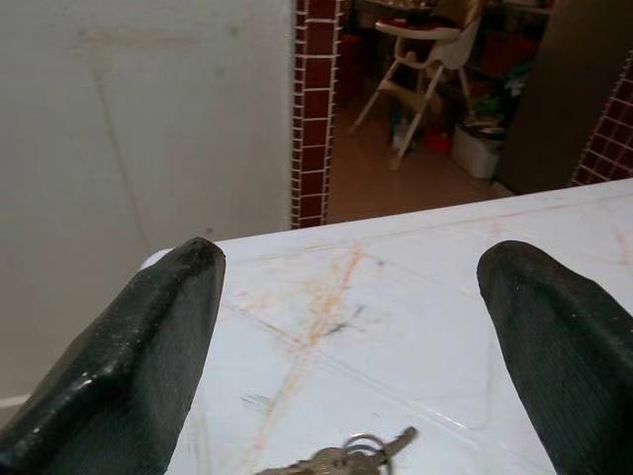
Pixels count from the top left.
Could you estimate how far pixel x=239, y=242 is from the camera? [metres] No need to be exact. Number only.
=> 0.34
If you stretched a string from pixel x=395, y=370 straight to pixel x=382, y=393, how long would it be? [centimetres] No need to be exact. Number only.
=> 2
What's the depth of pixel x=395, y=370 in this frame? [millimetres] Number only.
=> 246
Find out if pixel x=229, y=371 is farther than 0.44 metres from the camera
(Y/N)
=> N
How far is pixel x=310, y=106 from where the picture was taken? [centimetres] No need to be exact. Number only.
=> 68
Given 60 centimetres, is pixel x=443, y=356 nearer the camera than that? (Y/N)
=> Y
